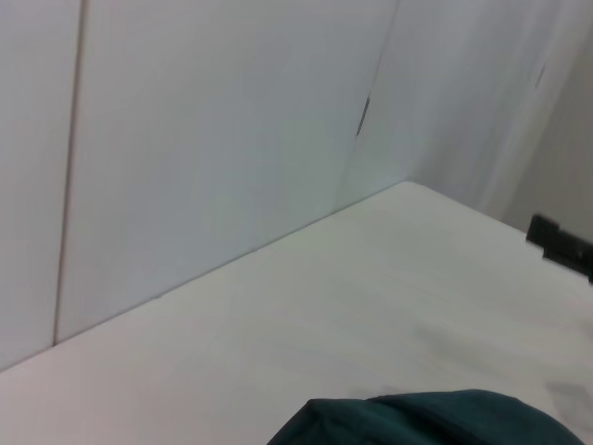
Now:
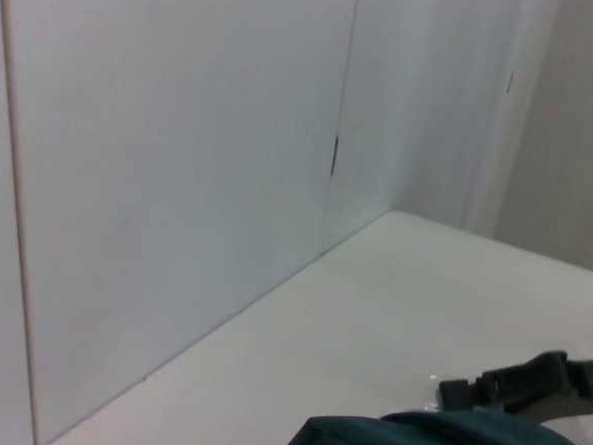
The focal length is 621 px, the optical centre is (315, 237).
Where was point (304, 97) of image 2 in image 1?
[343, 53]
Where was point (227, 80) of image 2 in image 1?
[276, 23]
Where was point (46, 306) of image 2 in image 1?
[83, 209]
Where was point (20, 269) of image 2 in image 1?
[66, 170]
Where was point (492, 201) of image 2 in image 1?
[504, 189]
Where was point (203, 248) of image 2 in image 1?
[229, 183]
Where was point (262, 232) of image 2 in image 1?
[284, 178]
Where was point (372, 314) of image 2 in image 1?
[376, 273]
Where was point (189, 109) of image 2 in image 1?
[237, 46]
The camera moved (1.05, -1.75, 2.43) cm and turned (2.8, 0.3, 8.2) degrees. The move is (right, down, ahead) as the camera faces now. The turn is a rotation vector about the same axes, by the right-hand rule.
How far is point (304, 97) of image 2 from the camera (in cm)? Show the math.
Match in image 1: (343, 53)
Lens distortion: small
With the camera's turn undone = (343, 53) rotated by (-2.8, -0.3, -8.2) degrees = (315, 84)
Shift in y = 84 - 97 = -13 px
Pixels from centre = 84 - 237 = -153 px
Depth = (focal length · move down - pixels from centre · move ahead) / shift = (621 · (-1.75) - (-153) · 2.43) / (-13) = (-1086.75 - (-371.79)) / (-13) = -714.96 / (-13) = 55.0 cm
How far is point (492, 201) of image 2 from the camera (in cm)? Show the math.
Match in image 1: (504, 189)
Lens distortion: small
With the camera's turn undone = (504, 189) rotated by (-2.8, -0.3, -8.2) degrees = (493, 193)
Shift in y = 193 - 201 = -8 px, too small to triangulate
Depth ≈ 155.6 cm
